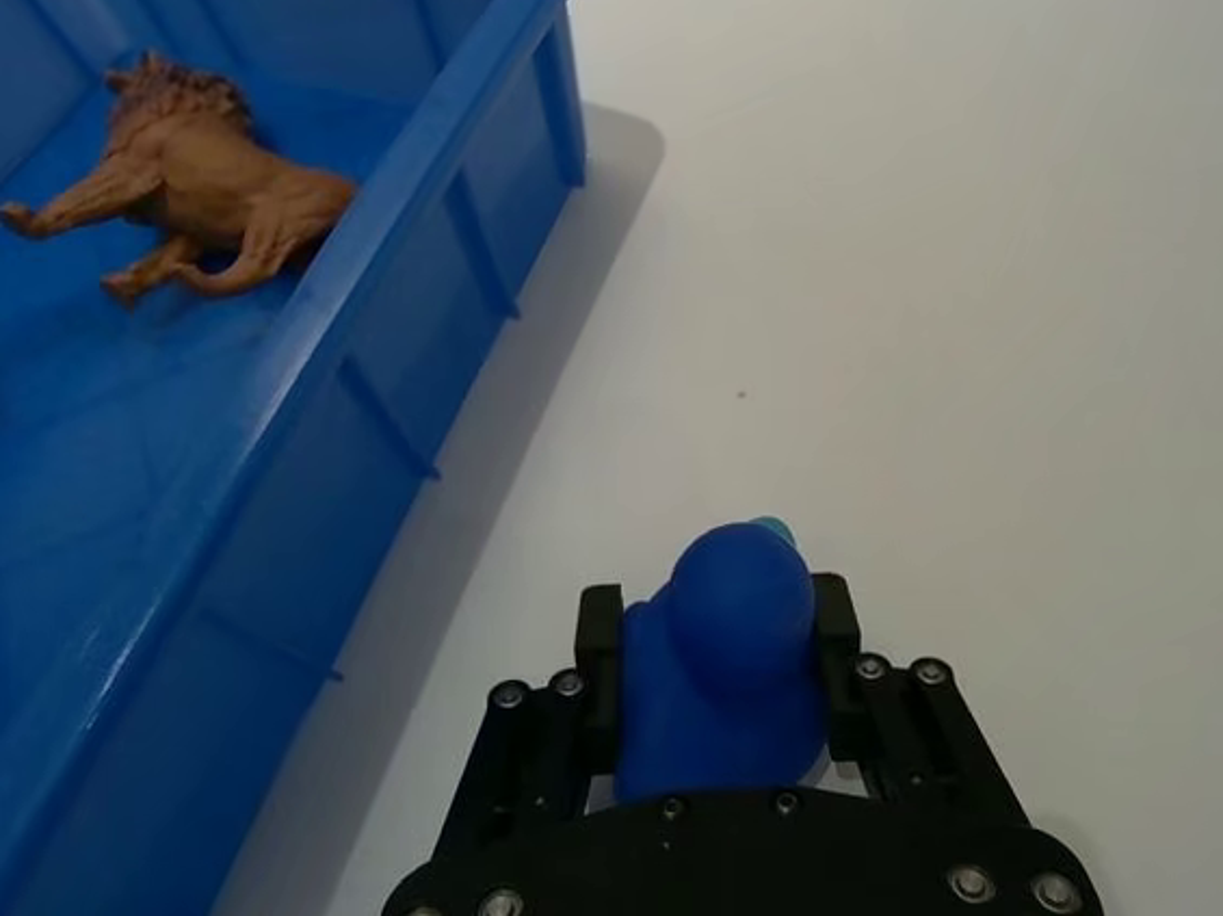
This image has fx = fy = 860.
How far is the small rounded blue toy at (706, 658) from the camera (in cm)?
15.6
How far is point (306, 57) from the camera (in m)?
0.252
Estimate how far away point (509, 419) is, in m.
0.207
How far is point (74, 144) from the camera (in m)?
0.254
